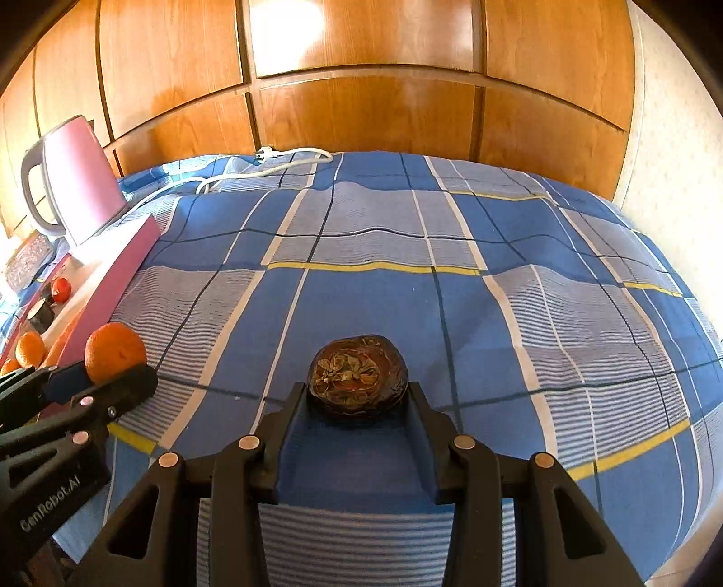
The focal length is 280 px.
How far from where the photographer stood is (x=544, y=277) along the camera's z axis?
0.180 metres

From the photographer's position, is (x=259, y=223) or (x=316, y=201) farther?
(x=316, y=201)

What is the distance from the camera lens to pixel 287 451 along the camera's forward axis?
7.8 cm

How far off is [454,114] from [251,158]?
365 millimetres

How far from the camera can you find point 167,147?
1.298 ft

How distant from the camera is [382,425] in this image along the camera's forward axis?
11.4cm

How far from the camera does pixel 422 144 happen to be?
1.332ft

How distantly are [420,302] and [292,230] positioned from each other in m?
0.141

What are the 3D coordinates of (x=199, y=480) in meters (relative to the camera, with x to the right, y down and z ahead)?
(-0.046, 0.048, 0.061)

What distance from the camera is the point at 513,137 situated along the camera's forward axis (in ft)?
1.198

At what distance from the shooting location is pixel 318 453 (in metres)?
0.106

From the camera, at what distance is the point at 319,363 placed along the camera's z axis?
114mm

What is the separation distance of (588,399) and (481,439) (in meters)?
0.074

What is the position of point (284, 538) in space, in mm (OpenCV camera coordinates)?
(-28, 87, 80)

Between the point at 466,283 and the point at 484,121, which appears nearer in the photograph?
the point at 466,283

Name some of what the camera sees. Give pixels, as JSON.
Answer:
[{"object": "orange", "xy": [115, 351]}]

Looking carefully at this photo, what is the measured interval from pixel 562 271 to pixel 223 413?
0.267 m

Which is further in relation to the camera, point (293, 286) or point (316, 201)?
point (316, 201)
